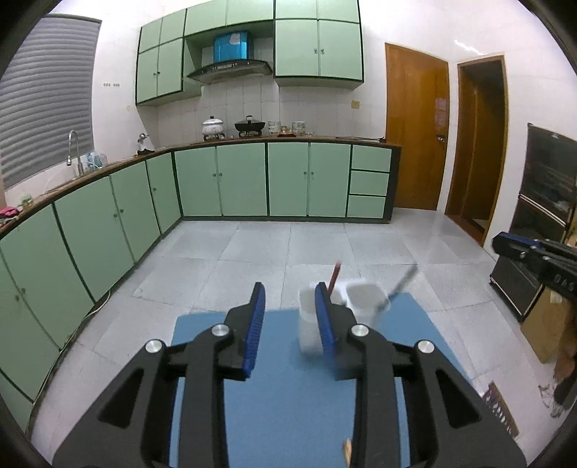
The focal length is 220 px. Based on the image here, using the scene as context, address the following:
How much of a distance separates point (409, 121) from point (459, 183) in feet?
3.379

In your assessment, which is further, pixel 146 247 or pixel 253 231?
pixel 253 231

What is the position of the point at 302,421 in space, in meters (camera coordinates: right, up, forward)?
(0.019, -0.290, 0.256)

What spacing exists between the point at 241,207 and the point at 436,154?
2.407 meters

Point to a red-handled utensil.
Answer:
(335, 275)

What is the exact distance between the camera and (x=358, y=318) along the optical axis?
31.7 cm

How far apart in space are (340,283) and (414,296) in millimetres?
1095

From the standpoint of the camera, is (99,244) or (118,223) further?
(118,223)

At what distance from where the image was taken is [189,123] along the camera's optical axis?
7.166 ft

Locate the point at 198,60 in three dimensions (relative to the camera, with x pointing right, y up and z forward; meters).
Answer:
(-1.028, 1.973, 1.738)

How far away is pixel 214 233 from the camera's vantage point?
1937 millimetres

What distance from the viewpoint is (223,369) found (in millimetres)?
64

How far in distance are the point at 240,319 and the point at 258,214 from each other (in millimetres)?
2066

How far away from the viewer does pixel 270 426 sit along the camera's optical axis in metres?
0.248

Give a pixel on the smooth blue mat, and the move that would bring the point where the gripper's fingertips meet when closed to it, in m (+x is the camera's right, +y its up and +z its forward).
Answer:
(273, 396), offset (-0.026, -0.232, 0.169)

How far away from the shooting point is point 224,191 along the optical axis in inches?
79.69

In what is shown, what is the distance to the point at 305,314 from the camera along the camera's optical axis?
1.049 ft

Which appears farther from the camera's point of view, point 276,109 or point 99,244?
point 276,109

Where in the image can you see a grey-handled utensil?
(403, 281)

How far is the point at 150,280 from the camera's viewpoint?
4.260 ft
